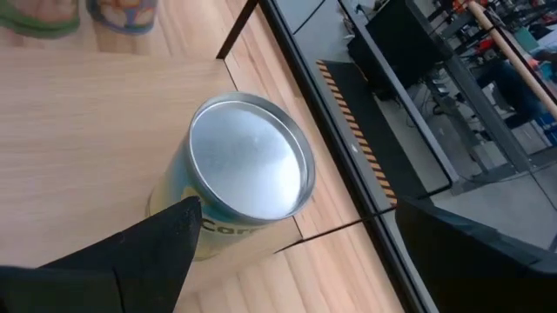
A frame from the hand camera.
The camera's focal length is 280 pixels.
To get my fingers lined up with the grey-lidded can seen at (242, 165), which way and how far do I move sideways, in m?
Answer:
Left: 0.027 m.
Along the approach direction, how far is the grey-lidded can seen at (242, 165) past the fingertips, in m?
Answer:
~0.025 m.
